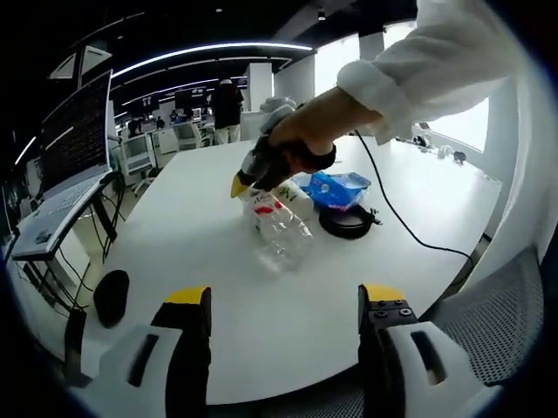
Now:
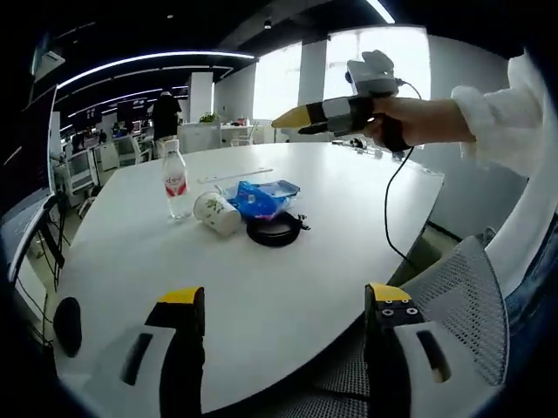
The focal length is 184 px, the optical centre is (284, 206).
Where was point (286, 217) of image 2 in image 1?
[358, 209]
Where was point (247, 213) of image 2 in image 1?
[320, 202]
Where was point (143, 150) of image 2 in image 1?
[204, 135]
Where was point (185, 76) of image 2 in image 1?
[242, 66]
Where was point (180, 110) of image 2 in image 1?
[242, 98]
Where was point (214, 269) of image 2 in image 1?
[283, 255]
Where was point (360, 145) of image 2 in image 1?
[423, 144]
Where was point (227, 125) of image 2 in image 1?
hidden
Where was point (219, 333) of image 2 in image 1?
[282, 321]
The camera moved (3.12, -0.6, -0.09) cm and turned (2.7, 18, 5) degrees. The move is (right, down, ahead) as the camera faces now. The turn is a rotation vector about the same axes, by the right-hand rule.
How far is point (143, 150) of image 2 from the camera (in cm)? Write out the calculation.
Same point in image 1: (204, 135)
Lens distortion: too large to triangulate
Depth by eye ≈ 215.0 cm
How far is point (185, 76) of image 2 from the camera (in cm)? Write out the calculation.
Same point in image 1: (242, 66)
Lens distortion: too large to triangulate
Depth by eye ≈ 412.7 cm
